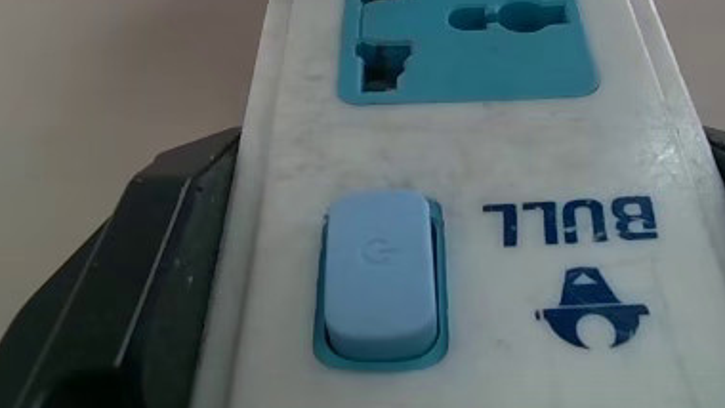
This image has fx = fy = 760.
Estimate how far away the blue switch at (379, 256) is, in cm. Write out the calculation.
Actual size ≈ 1.7 cm
Edge pixels: (379, 191), (379, 361)
Size in pixels = 361 - 191 = 170 px
Depth = focal length · actual size / size in pixels = 760 · 1.7 / 170 = 7.6 cm
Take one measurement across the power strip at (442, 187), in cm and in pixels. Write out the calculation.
Actual size ≈ 5.8 cm
Edge pixels: (218, 273), (685, 95)
Size in pixels = √((685 - 218)² + (273 - 95)²) = 500 px
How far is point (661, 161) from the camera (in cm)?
8.3
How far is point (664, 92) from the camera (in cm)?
9.2
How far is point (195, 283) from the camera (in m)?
0.071
